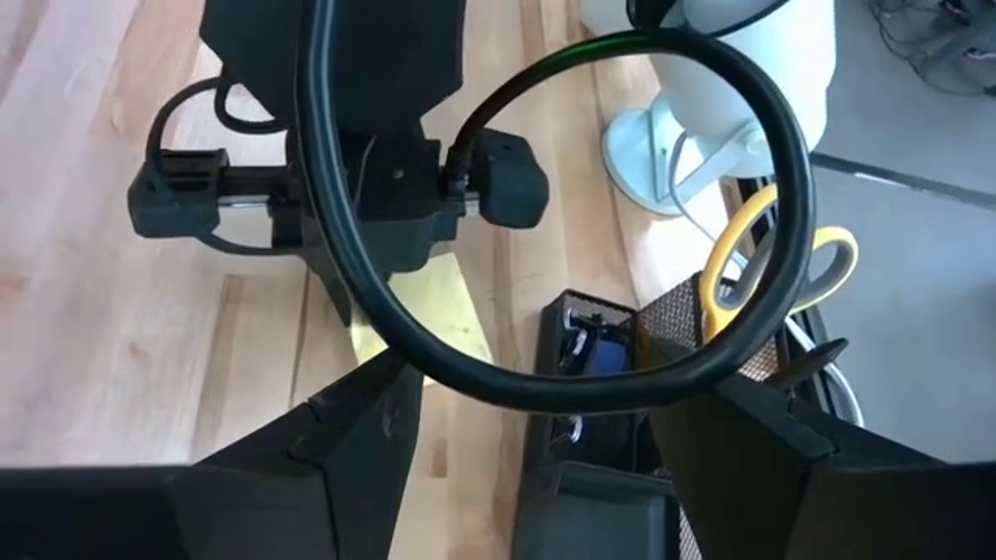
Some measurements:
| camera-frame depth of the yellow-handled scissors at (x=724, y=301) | 25.4 cm |
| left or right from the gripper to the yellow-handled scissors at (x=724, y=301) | right |
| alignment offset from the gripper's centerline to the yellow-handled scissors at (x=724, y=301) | right 10.4 cm / down 4.6 cm |
